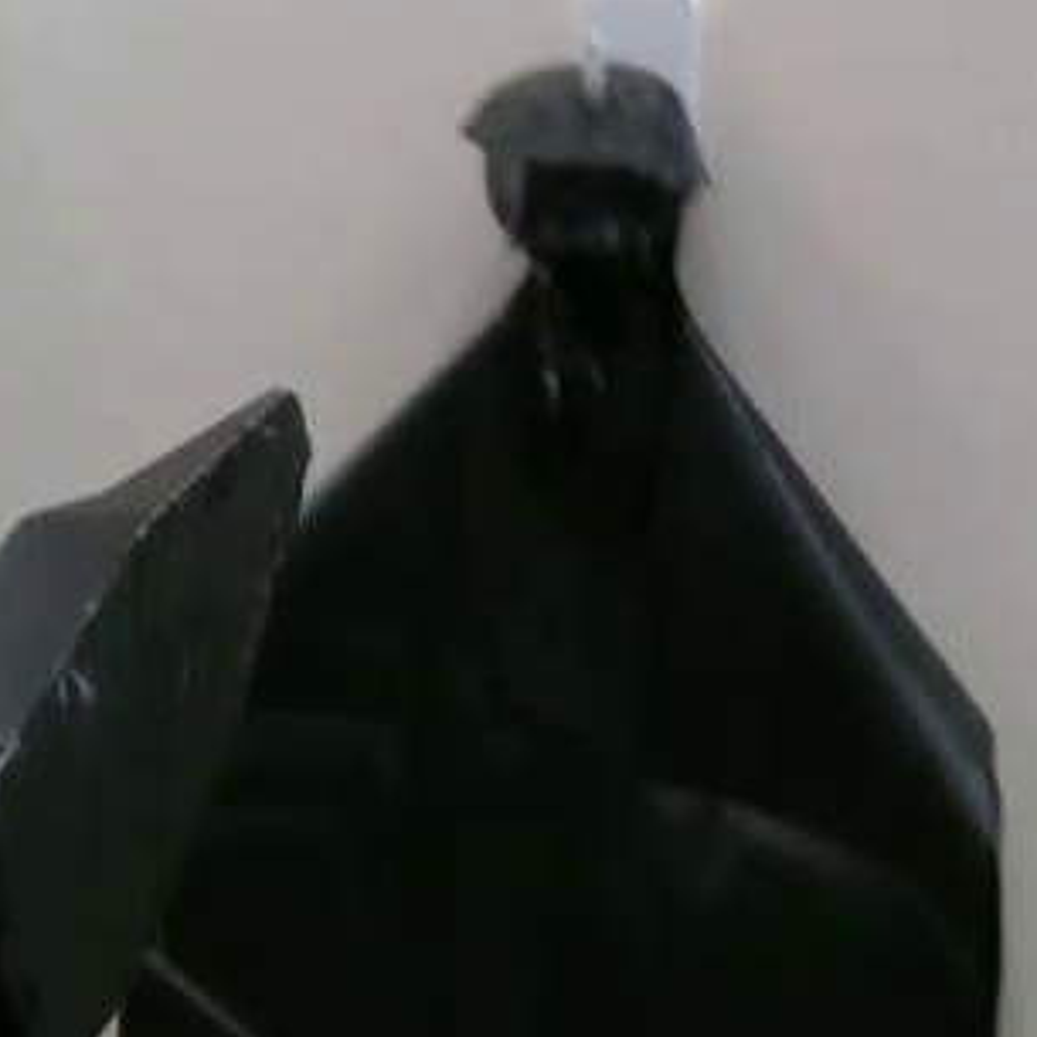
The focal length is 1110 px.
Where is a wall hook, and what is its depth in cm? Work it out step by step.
Location: (640, 28)
Opposite edges: (583, 43), (702, 50)
Size in the image = sqrt((702 - 583)**2 + (50 - 43)**2) = 119 px
True size ~ 4.5 cm
Distance = focal length * true size / size in the image = 1110 * 4.5 / 119 = 42.0 cm
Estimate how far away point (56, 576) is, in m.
0.08
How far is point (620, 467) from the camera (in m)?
0.37
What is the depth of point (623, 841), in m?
0.36
